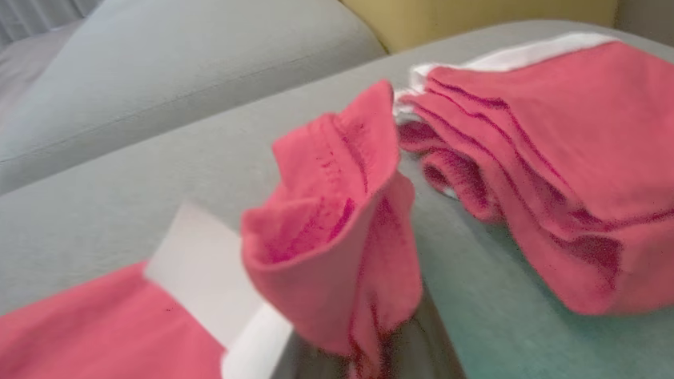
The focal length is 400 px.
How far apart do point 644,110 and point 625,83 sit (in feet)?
0.079

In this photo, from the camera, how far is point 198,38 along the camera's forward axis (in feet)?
1.901

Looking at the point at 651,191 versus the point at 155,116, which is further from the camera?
the point at 155,116

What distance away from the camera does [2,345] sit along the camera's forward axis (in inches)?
6.20

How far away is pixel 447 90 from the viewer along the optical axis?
0.189 metres

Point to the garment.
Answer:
(332, 224)

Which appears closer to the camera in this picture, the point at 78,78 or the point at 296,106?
the point at 296,106

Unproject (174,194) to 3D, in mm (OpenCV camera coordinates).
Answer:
(-98, 3, 246)

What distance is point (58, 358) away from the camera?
0.504 ft

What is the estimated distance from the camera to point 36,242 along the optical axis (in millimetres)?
241

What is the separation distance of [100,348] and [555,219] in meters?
0.175

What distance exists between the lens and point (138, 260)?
20.2 centimetres

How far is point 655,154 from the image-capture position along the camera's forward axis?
0.135 m

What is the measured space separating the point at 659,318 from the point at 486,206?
0.231ft

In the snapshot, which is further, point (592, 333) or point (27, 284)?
point (27, 284)

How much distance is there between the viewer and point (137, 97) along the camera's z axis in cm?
51.2

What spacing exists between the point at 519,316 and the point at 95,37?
833mm

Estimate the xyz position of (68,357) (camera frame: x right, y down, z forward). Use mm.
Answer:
(-101, 64, 152)
